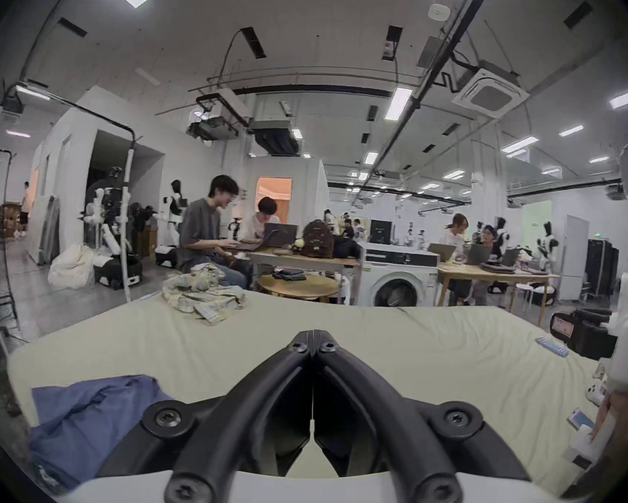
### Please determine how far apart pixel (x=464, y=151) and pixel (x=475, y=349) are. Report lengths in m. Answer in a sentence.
The distance from pixel (x=464, y=151) to pixel (x=475, y=349) is 7.740m.

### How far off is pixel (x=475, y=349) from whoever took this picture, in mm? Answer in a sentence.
Pixel (x=475, y=349) is at a depth of 577mm.

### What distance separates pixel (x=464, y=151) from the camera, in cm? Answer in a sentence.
From where the picture was taken, pixel (x=464, y=151) is about 547.6cm away.

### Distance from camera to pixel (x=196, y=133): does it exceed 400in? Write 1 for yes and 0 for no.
0

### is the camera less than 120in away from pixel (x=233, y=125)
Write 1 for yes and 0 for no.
0

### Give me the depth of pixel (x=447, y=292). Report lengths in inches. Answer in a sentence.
Pixel (x=447, y=292) lies at roughly 89.1in from the camera.

